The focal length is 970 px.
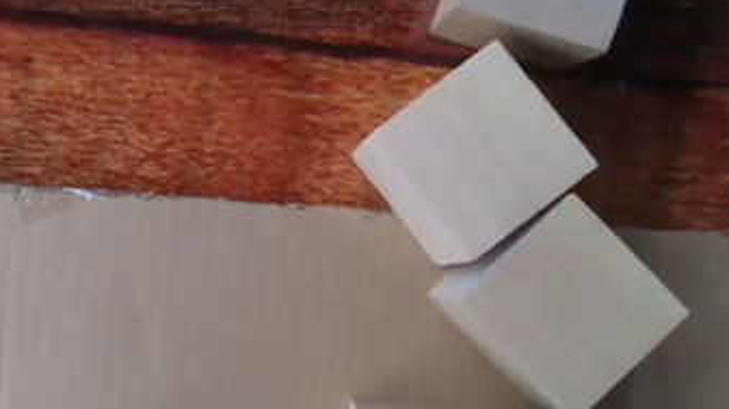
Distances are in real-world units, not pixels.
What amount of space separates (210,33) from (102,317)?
131 millimetres

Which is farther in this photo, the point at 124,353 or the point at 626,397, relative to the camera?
the point at 626,397

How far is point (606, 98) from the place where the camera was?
441 millimetres

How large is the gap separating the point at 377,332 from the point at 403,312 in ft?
0.046

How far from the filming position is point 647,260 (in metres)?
0.438

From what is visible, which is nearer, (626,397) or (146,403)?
(146,403)

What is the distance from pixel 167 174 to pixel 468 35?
0.140 m

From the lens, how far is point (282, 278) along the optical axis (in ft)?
1.369

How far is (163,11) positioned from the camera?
0.416 m

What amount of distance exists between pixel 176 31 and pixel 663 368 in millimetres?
254

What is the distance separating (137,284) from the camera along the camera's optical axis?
1.343 ft

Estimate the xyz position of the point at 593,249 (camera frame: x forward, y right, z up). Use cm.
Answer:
(37.3, 8.3, -1.7)

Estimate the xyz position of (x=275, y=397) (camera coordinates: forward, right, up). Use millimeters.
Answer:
(416, -38, -82)

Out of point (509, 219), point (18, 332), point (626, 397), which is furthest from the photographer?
point (626, 397)

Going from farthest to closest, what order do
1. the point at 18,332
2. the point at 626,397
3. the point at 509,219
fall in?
the point at 626,397 → the point at 18,332 → the point at 509,219

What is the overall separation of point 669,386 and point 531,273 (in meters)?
0.110

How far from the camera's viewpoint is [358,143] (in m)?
0.429

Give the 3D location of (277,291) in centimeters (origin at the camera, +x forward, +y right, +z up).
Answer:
(41.7, -3.7, -3.7)

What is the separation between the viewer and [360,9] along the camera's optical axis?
42.7 centimetres

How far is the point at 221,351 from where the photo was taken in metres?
0.413

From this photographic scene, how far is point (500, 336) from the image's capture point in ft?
1.210

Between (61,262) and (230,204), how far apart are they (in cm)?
7.6

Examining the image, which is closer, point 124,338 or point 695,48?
point 124,338
